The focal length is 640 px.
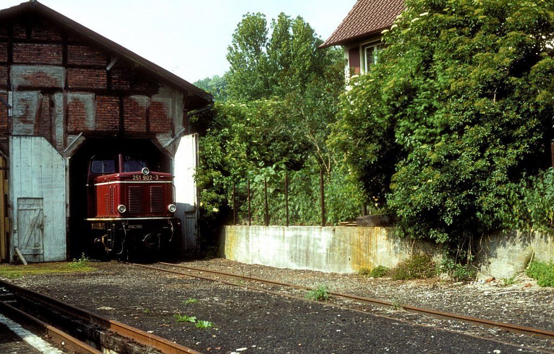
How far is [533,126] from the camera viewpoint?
11133mm

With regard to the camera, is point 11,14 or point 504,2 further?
point 11,14

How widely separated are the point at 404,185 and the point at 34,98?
41.9 feet

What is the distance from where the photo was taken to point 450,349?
6453 millimetres

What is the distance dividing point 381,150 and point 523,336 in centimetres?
684

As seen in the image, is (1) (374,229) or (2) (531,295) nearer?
(2) (531,295)

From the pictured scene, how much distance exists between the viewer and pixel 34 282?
45.6 ft

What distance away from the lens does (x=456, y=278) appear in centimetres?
1182

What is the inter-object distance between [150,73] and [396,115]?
10.8 metres

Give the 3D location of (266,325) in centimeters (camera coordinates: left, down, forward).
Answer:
(13, 186, 809)

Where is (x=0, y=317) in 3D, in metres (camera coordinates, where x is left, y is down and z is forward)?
(4.03, 2.05, 9.39)

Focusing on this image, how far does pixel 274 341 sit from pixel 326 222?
28.8ft

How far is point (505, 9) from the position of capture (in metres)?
12.0

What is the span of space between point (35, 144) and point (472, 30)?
1350cm

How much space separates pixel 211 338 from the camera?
286 inches

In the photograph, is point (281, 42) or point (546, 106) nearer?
point (546, 106)

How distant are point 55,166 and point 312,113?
13470mm

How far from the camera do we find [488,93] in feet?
39.0

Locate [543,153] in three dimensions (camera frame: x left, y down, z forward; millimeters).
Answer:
(-4745, -424, 11469)

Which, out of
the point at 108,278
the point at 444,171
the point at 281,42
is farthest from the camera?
the point at 281,42

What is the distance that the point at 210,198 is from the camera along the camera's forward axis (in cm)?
2020

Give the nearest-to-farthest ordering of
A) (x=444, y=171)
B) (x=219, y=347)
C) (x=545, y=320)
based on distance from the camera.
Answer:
(x=219, y=347) < (x=545, y=320) < (x=444, y=171)

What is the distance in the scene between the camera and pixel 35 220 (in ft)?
64.1
